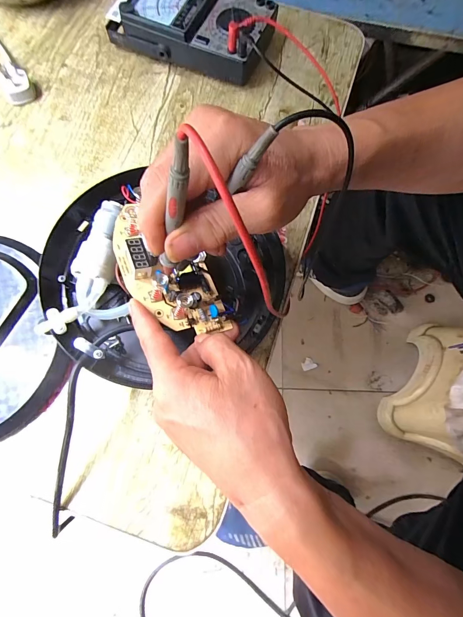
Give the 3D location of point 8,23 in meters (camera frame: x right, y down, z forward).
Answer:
(-0.300, -0.384, 0.435)

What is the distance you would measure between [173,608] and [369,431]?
57.5 centimetres

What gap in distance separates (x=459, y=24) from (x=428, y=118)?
41.2cm

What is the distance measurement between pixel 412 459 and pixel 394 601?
71.5cm

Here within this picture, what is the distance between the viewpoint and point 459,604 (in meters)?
0.187

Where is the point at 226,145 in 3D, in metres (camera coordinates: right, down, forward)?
(-0.003, -0.088, 0.174)

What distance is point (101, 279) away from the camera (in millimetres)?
285

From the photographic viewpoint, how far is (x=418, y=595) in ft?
0.586

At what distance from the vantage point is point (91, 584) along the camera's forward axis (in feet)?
2.195

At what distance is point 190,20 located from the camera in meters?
0.383

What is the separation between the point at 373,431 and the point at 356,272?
388 millimetres

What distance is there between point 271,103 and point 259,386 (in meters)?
0.378

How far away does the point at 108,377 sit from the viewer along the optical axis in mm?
265

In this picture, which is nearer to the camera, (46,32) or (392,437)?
(46,32)

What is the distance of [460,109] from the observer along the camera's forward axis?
25.2 centimetres

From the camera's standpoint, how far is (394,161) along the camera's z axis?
25.4 cm

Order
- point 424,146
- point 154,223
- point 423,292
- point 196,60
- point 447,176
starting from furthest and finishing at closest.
point 423,292 → point 196,60 → point 447,176 → point 424,146 → point 154,223

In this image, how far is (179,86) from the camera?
41.4 cm

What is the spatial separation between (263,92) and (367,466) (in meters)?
0.780

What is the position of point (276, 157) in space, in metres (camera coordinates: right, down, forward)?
(0.026, -0.087, 0.188)

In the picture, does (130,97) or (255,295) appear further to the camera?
(130,97)

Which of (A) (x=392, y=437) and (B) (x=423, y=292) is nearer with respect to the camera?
(A) (x=392, y=437)

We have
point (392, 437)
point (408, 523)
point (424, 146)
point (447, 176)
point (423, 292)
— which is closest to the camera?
point (424, 146)
